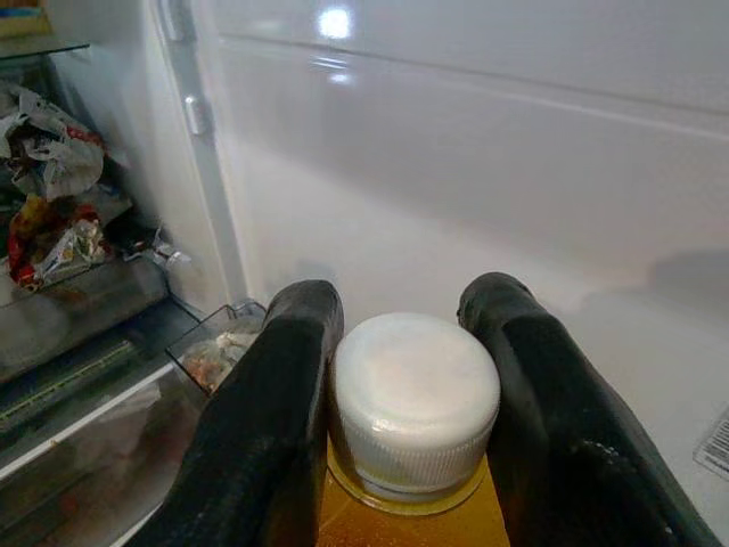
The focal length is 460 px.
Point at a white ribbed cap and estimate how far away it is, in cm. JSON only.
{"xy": [416, 382], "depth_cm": 6.9}
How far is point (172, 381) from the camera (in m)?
0.647
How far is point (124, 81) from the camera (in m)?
0.524
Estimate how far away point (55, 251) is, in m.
0.585
